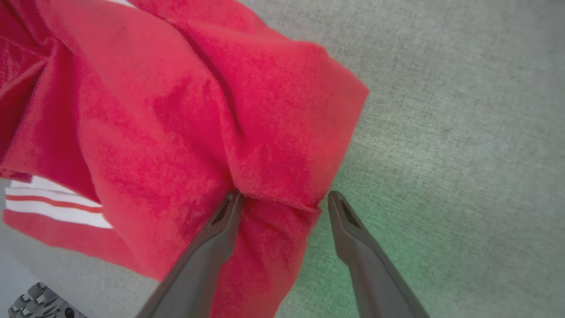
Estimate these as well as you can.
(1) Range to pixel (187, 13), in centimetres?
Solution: 11.6 centimetres
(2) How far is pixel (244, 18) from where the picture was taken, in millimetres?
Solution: 111 millimetres
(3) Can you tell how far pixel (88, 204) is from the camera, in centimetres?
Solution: 11.5 centimetres
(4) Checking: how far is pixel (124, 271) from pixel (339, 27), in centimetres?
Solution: 19.4 centimetres
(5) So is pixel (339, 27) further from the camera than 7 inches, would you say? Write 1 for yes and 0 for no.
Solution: 0
